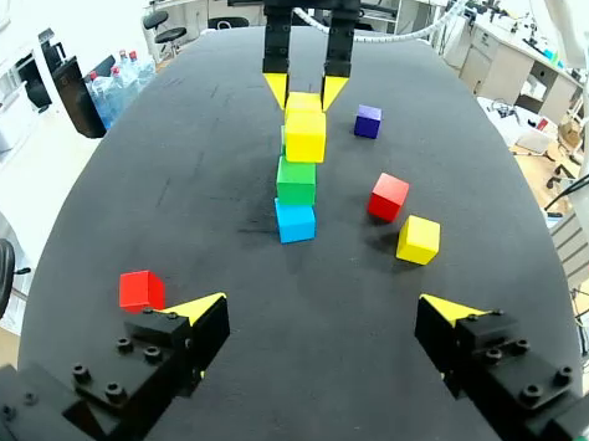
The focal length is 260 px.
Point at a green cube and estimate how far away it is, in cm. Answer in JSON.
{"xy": [293, 175], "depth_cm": 20.4}
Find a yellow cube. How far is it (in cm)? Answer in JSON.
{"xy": [418, 240], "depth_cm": 21.0}
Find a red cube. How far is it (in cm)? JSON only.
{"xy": [388, 196], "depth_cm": 23.6}
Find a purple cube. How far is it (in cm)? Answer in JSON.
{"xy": [368, 116], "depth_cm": 31.0}
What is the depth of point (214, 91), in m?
0.390
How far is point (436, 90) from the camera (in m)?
0.445
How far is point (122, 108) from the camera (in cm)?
134.2
